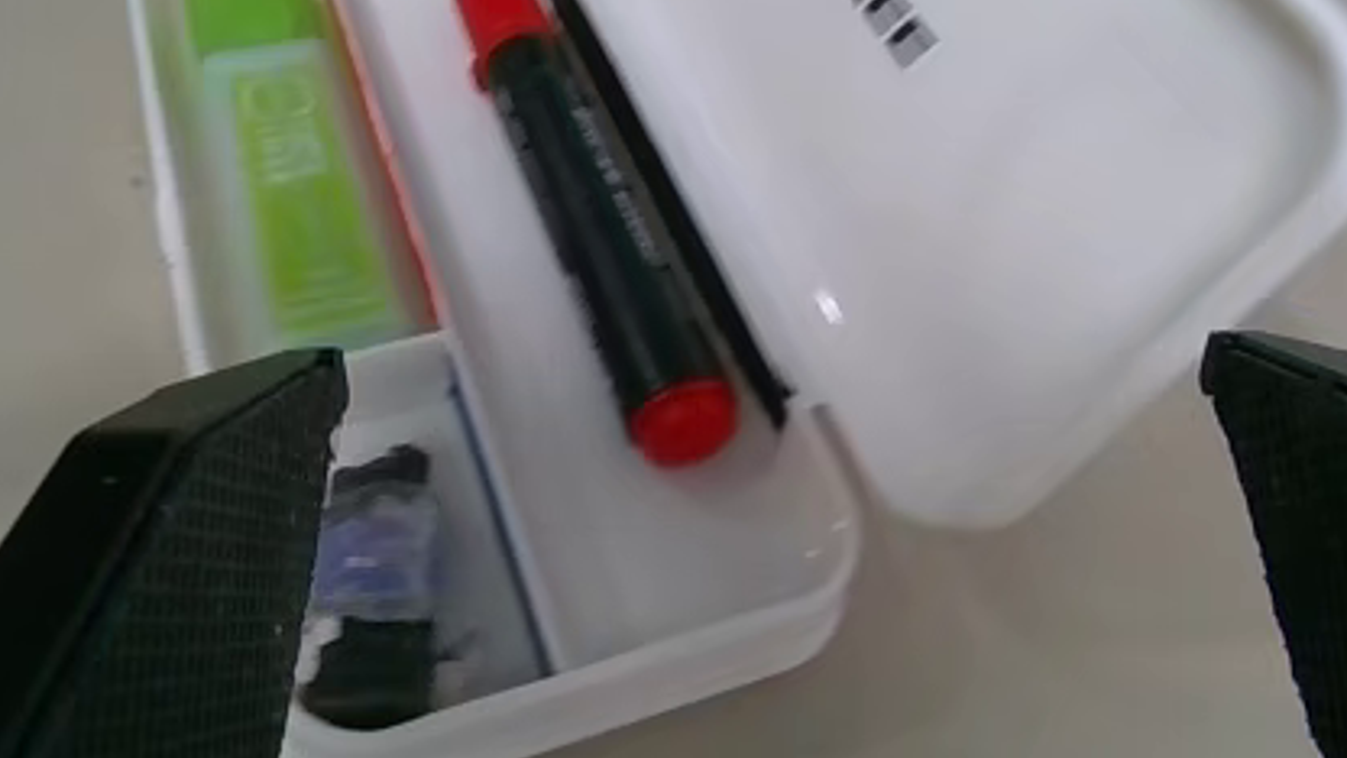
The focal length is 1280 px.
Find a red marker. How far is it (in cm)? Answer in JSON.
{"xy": [655, 354], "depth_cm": 19.7}
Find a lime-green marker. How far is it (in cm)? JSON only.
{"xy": [302, 202], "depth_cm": 21.7}
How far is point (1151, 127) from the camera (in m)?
0.151
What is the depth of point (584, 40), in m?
0.250
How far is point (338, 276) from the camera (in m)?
0.207
